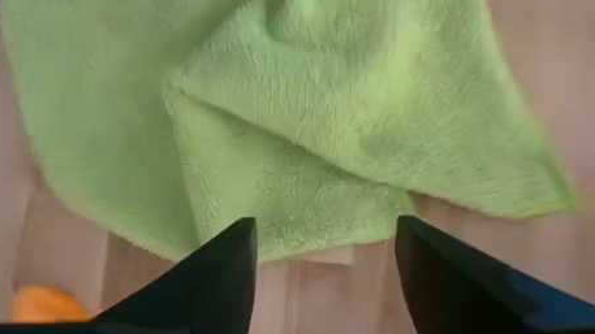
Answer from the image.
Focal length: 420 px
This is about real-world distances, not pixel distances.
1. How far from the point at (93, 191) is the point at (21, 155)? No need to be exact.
They're about 2 inches apart.
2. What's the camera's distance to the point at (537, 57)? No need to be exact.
I'd estimate 8 inches.
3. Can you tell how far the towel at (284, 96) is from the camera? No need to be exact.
The camera is 8 inches from the towel at (284, 96).
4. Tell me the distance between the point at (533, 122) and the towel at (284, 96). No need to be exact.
Somewhere around 5 inches.
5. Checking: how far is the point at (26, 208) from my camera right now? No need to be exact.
The depth is 9 inches.
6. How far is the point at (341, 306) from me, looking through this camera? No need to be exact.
8 inches, roughly.
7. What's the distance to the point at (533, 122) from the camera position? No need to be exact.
8 inches.
